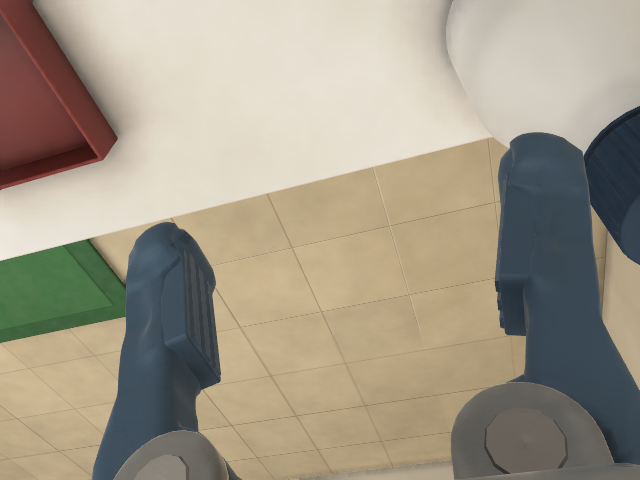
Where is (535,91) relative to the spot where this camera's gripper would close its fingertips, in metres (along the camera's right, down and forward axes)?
(0.076, -0.050, 0.066)

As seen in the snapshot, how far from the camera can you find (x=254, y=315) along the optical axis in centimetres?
171.8

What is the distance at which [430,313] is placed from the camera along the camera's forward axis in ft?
5.54

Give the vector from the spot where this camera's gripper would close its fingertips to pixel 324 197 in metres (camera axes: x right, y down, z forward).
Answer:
(0.007, -0.113, 1.269)

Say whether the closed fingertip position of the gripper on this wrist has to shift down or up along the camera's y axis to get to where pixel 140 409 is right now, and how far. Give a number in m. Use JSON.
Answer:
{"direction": "down", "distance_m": 0.035}

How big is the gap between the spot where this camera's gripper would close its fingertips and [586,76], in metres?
0.11

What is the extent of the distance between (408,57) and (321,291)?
1371 mm

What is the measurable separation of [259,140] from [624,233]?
9.21 inches

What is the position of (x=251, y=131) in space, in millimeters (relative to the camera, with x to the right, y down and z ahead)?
(-45, -71, 324)

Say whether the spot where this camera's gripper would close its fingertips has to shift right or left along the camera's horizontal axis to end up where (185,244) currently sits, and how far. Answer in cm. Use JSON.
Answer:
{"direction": "left", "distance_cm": 3.8}

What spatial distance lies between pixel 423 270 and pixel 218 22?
135.4 cm

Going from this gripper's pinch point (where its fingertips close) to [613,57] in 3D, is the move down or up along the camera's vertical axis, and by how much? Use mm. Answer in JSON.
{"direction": "up", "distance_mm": 57}

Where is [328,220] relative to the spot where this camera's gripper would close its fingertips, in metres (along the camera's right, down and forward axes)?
(0.019, -0.050, 1.321)

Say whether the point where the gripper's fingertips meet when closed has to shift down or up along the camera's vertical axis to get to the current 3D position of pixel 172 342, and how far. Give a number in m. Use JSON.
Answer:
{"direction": "down", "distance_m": 0.026}

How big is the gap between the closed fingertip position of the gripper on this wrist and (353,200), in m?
1.28

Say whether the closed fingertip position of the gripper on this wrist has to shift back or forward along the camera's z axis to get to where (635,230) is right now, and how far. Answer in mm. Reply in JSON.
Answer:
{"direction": "forward", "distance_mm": 19}

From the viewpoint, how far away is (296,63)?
0.967ft

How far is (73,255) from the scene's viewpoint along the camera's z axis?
1.53 metres

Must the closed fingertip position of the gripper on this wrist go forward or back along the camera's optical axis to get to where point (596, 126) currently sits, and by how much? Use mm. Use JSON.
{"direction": "forward", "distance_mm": 40}

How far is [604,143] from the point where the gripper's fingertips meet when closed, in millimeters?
91
